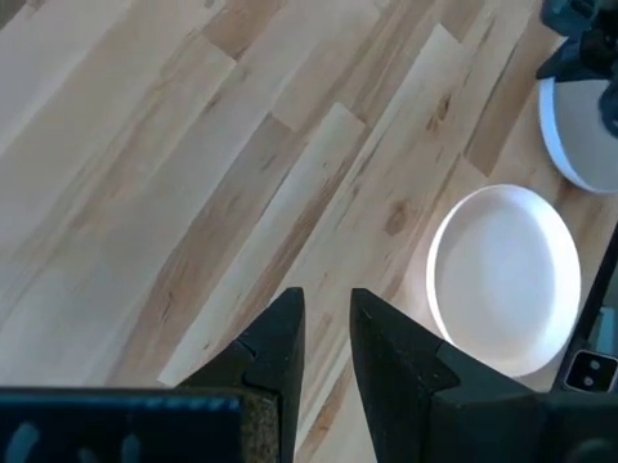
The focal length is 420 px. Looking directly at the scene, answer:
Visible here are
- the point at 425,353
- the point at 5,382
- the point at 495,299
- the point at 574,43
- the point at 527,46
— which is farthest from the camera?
the point at 527,46

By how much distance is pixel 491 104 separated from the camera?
448mm

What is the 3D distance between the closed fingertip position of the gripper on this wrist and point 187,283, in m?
0.235

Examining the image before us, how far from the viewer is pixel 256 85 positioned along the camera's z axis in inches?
13.94

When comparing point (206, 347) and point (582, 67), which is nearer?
point (206, 347)

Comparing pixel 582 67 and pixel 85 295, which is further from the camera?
pixel 582 67

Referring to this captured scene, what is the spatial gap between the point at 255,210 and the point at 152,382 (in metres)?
0.155

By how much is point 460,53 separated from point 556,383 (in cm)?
36.4

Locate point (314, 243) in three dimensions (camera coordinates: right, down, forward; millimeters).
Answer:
(5, 11, 363)

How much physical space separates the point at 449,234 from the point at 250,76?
0.785 feet

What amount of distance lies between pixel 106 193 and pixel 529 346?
0.427 metres

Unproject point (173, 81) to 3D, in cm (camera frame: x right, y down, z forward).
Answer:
(-10.9, -12.0, 32.9)

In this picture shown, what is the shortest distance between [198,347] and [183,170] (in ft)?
0.459

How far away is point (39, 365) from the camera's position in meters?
0.280

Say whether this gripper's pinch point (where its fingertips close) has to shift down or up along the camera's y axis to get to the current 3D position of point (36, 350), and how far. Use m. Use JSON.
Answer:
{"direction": "down", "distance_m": 0.063}

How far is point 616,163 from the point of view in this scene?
0.512 m

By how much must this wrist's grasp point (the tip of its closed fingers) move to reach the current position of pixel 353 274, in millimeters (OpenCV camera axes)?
(33, 18, 264)

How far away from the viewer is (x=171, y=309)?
0.315 meters

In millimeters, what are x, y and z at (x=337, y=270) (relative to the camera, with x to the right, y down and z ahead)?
(25, 35, 369)

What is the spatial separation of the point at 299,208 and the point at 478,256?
195 millimetres

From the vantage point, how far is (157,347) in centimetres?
30.9

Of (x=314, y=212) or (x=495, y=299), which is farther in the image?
(x=495, y=299)

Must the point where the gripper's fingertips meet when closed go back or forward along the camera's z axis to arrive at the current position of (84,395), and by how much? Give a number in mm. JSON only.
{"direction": "back", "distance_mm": 75}

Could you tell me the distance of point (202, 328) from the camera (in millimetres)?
323

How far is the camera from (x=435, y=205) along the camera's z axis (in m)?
0.413

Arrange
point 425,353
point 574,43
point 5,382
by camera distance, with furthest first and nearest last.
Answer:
point 574,43, point 5,382, point 425,353

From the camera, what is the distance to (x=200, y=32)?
0.339 m
